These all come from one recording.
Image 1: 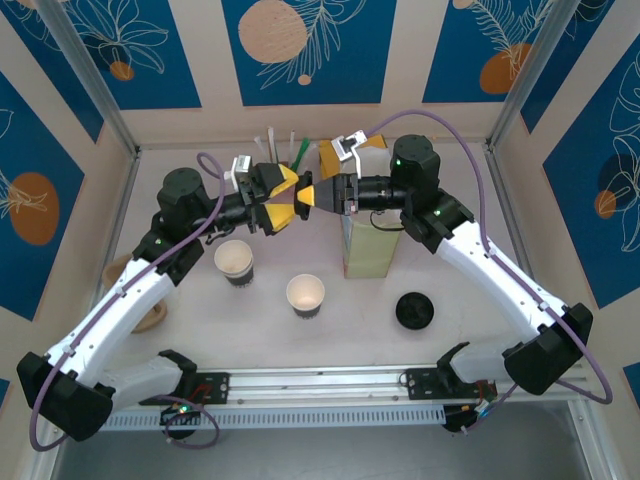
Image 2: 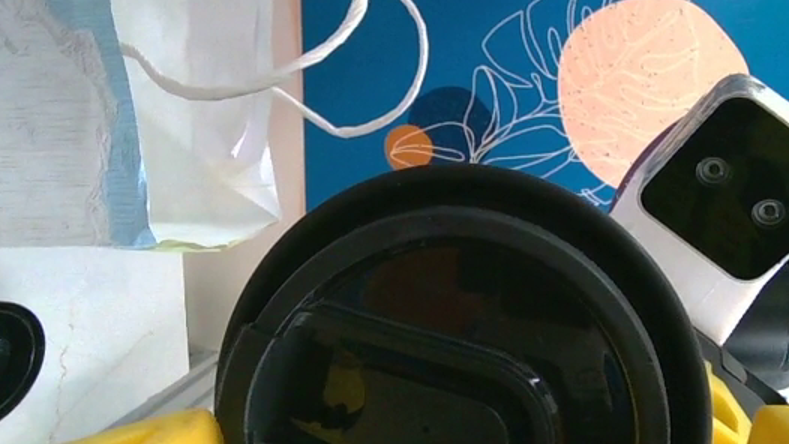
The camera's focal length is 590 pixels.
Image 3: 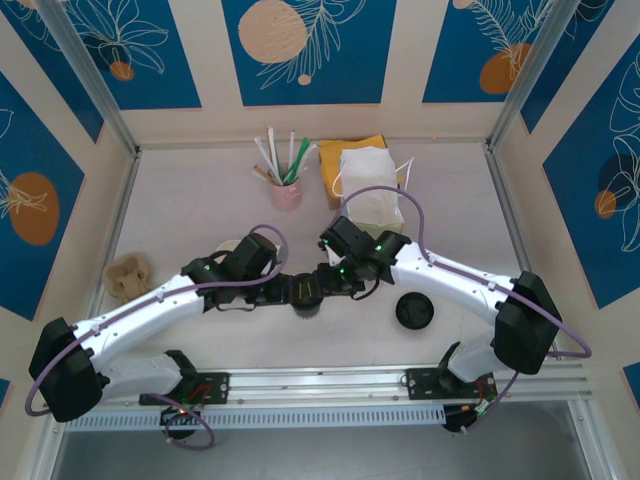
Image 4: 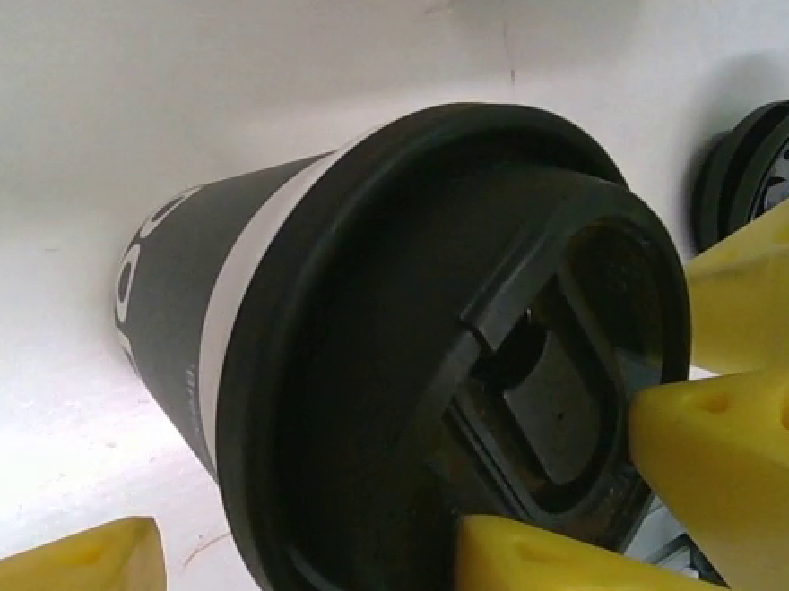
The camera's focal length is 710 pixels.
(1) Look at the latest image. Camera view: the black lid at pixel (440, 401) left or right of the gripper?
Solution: In the photo, the black lid at pixel (440, 401) is found to the right of the gripper.
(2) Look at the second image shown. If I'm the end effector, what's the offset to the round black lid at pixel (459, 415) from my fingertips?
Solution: In the end effector's own frame, reaching the round black lid at pixel (459, 415) takes a move of 0.4 cm to the left, 0.6 cm up and 0.1 cm back.
